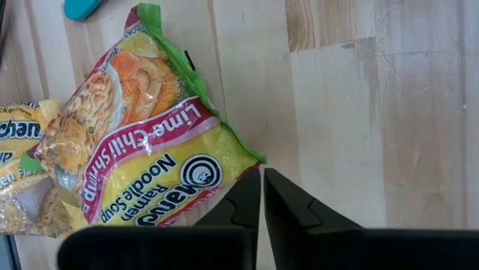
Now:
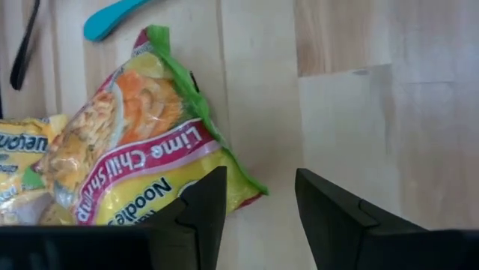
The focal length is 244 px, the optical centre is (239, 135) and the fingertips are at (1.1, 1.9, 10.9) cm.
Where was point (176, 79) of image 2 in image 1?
[171, 57]
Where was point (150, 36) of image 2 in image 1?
[140, 15]
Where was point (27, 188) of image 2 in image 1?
[25, 174]
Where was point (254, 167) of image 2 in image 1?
[251, 138]
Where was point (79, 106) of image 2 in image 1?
[70, 89]
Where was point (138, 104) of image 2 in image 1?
[136, 84]
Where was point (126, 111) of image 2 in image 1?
[124, 92]
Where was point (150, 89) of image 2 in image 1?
[146, 69]
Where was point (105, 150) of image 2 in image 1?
[106, 131]
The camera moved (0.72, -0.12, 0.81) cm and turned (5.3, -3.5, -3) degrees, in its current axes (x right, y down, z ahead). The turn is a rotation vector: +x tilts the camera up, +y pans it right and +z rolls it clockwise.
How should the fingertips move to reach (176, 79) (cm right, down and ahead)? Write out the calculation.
Same point in image 1: (171, 57)
Lens distortion: small
Without the rotation = (171, 57) rotated by (-5.3, 3.5, 3) degrees = (192, 79)
Parallax in x = 192 - 176 = 16 px
Pixels from centre = 192 - 239 = -47 px
Depth = (focal length × move right - pixels from centre × move ahead) / parallax = (244 × 0.72 - (-47) × 0.81) / 16 = (175.68 - (-38.07)) / 16 = 213.75 / 16 = 13.4 cm
Right of the camera = (x - centre x) × depth / focal length = (176 - 239) × 13.4 / 244 = -3.5 cm
Down from the camera = (y - centre y) × depth / focal length = (79 - 135) × 13.4 / 244 = -3.1 cm
Offset = (right, down, depth) - fingertips = (-3.5, -3.1, 13.4) - (1.1, 1.9, 10.9) = (-4.6, -5.0, 2.5) cm
Between the fingers? no
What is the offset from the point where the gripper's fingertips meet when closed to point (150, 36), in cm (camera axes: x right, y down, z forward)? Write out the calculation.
Same point in image 1: (140, 15)
Lens distortion: small
Without the rotation = (140, 15) rotated by (-5.3, 3.5, 3) degrees = (166, 40)
Parallax in x = 166 - 150 = 16 px
Pixels from centre = 166 - 239 = -73 px
Depth = (focal length × move right - pixels from centre × move ahead) / parallax = (244 × 0.72 - (-73) × 0.81) / 16 = (175.68 - (-59.13)) / 16 = 234.81 / 16 = 14.7 cm
Right of the camera = (x - centre x) × depth / focal length = (150 - 239) × 14.7 / 244 = -5.4 cm
Down from the camera = (y - centre y) × depth / focal length = (36 - 135) × 14.7 / 244 = -6.0 cm
Offset = (right, down, depth) - fingertips = (-5.4, -6.0, 14.7) - (1.1, 1.9, 10.9) = (-6.5, -7.9, 3.8) cm
Between the fingers? no
